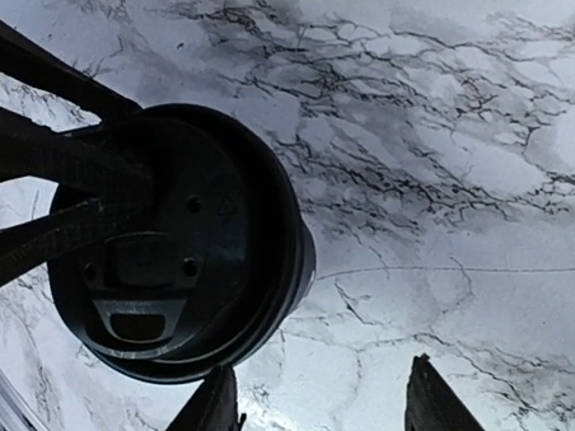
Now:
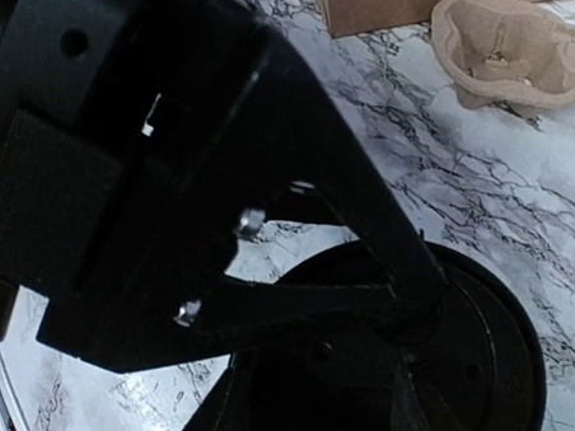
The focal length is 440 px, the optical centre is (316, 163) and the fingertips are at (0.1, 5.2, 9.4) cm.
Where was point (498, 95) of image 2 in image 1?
out of view
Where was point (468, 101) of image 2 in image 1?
out of view
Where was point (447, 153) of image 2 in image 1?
[289, 32]
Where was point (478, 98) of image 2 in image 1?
out of view
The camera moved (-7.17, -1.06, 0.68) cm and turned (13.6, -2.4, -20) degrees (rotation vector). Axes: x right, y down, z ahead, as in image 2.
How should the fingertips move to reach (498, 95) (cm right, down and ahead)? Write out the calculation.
Same point in image 1: out of view, so can't triangulate
Depth ~ 24.1 cm
Right of the camera ~ 10.6 cm
Down from the camera ~ -3.9 cm
From the fingertips = (right, down, depth) - fingertips = (10.6, -3.9, 24.1) - (0.1, 5.2, 9.4) = (10.5, -9.1, 14.7) cm
Would the fingertips close on that exact spot? no
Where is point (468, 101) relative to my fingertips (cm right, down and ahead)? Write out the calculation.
Same point in image 1: out of view, so can't triangulate
Depth ~ 28.6 cm
Right of the camera ~ 10.4 cm
Down from the camera ~ -4.2 cm
From the fingertips = (right, down, depth) - fingertips = (10.4, -4.2, 28.6) - (0.1, 5.2, 9.4) = (10.3, -9.4, 19.2) cm
Would the fingertips close on that exact spot? no
